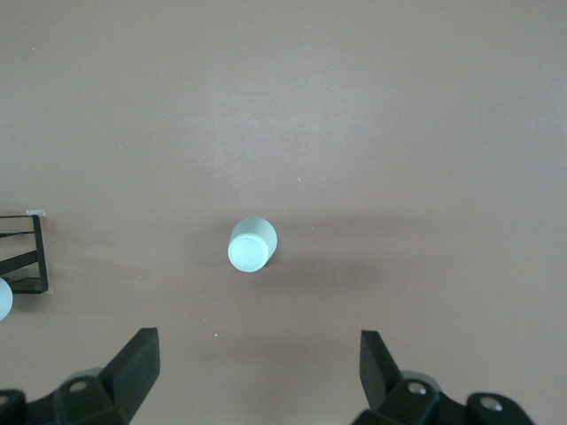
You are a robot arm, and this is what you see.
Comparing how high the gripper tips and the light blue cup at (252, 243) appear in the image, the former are lower.
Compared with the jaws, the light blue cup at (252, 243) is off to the left.
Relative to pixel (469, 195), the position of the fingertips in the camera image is lower.
